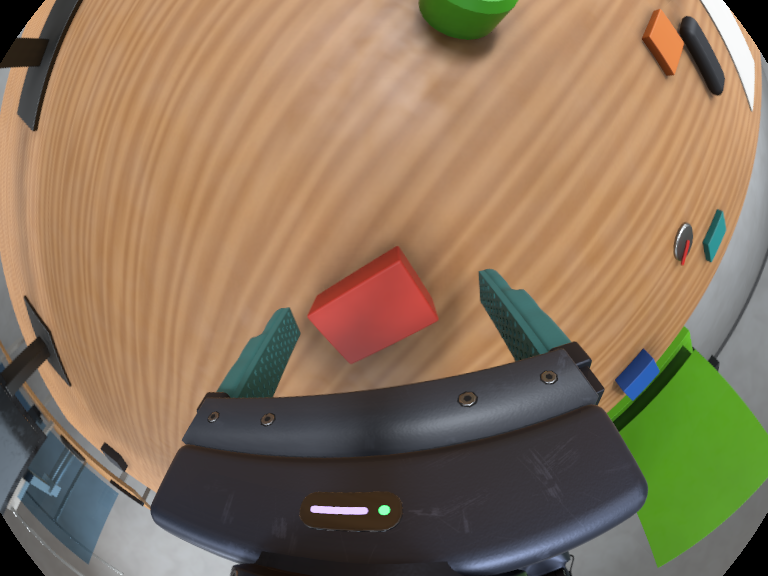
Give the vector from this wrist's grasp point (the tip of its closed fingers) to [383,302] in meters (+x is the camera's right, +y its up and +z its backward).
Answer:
(0.000, 0.000, -0.030)

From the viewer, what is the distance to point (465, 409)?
5.3cm

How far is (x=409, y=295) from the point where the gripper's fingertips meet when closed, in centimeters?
3.2

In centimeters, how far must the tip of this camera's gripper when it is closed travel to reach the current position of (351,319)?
4.5

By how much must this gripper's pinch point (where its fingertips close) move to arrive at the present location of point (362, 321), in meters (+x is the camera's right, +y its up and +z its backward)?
(-0.015, -0.014, -0.037)

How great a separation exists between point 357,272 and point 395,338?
2.23 inches

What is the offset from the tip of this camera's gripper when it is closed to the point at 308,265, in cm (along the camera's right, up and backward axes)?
(-6.0, 2.7, -5.4)

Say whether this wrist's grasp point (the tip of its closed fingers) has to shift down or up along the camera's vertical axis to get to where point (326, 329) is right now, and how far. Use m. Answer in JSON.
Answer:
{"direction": "down", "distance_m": 0.021}

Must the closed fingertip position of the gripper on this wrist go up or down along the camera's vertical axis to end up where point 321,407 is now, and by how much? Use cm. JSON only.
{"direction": "down", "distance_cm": 2.1}

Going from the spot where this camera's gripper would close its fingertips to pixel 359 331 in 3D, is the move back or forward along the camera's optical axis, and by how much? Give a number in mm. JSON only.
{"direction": "forward", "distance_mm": 40}

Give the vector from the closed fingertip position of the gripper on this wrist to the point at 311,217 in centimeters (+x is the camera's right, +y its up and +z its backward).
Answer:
(-5.4, 6.2, -3.7)

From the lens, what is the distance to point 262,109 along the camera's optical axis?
152 mm

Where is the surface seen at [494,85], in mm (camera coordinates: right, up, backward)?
(80, 146, -143)

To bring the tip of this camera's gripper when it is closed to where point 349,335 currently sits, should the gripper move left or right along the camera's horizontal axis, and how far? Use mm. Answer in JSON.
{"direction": "left", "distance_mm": 25}

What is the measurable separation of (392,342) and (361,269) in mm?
59

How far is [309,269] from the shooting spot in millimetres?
208

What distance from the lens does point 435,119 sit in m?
0.158

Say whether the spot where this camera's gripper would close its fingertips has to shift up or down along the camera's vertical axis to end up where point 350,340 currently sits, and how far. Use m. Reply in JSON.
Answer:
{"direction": "down", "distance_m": 0.030}

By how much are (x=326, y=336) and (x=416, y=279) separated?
3.10 inches

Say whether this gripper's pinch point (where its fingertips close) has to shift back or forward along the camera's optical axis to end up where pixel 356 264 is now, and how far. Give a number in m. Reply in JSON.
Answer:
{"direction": "forward", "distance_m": 0.054}
